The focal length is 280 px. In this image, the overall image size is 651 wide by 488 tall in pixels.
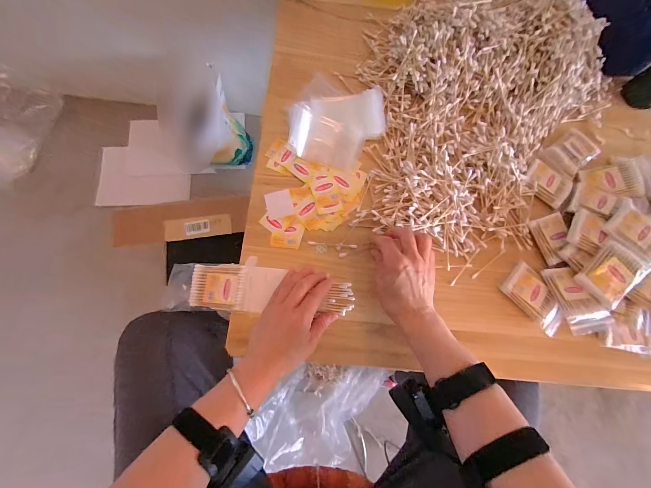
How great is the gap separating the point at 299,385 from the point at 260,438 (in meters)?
0.236

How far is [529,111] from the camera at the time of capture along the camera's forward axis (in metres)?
0.499

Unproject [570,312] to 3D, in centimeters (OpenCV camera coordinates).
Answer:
(36.5, 10.2, 42.1)

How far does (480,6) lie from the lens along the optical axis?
1.609 ft

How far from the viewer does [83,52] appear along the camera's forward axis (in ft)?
3.703

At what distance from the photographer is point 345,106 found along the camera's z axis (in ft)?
1.529

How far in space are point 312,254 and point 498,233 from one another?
1.016ft

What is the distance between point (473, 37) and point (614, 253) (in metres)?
0.416

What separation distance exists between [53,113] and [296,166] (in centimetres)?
206.8

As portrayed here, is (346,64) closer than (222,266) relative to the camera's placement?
No

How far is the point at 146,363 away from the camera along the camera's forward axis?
0.423 metres

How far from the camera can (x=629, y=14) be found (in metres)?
0.547

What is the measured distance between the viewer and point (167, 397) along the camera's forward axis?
39.8 cm

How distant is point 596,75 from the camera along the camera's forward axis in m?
0.509

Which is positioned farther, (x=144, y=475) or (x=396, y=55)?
(x=396, y=55)

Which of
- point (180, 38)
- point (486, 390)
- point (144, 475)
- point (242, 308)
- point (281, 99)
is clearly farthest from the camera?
point (180, 38)

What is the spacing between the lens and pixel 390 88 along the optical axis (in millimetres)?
504

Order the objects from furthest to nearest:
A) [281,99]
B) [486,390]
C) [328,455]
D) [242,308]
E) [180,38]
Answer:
1. [180,38]
2. [328,455]
3. [281,99]
4. [242,308]
5. [486,390]

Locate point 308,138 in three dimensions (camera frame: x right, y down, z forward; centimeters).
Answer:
(-2.8, -17.3, 46.2)

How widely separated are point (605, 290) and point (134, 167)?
1809 millimetres

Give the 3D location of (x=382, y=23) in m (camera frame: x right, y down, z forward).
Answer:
(0.110, -0.424, 0.543)

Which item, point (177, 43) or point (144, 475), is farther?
point (177, 43)

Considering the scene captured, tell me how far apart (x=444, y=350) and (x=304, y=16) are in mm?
607
